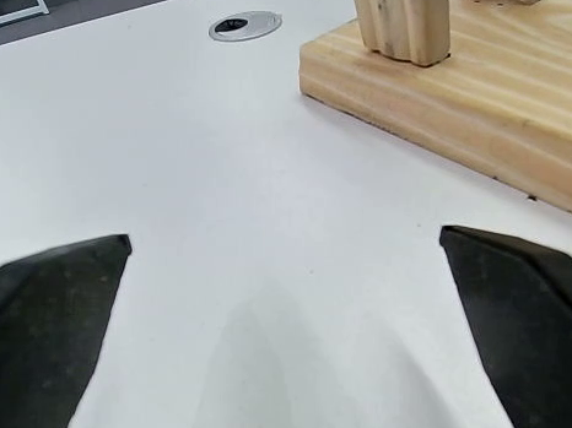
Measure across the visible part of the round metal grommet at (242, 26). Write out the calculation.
True size ≈ 6.5 cm
Edges: (208, 33), (281, 20)
Size in the image = √((281 − 208)² + (33 − 20)²) = 74 px
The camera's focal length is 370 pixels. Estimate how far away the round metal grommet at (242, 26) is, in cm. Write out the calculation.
Depth = focal length × true size / size in the image = 370 × 6.5 / 74 = 32.5 cm
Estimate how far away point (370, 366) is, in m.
0.119
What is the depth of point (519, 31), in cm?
19.5
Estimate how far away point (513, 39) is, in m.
0.189
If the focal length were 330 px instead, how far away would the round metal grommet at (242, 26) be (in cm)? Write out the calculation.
Depth = focal length × true size / size in the image = 330 × 6.5 / 74 = 29.0 cm
